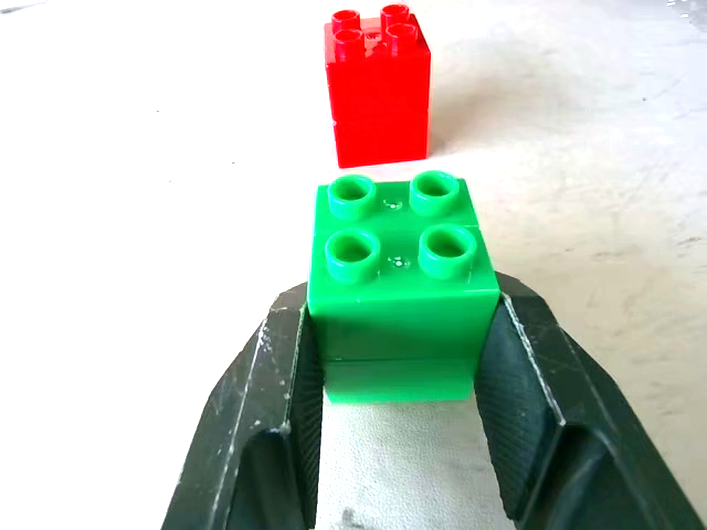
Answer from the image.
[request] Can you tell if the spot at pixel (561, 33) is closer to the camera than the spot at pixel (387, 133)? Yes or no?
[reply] no
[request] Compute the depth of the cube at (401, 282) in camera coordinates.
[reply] approx. 76 millimetres
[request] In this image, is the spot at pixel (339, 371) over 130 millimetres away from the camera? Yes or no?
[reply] no
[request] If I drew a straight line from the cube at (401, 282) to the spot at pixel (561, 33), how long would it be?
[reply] approx. 196 millimetres
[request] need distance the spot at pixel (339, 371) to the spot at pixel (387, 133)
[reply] approx. 89 millimetres
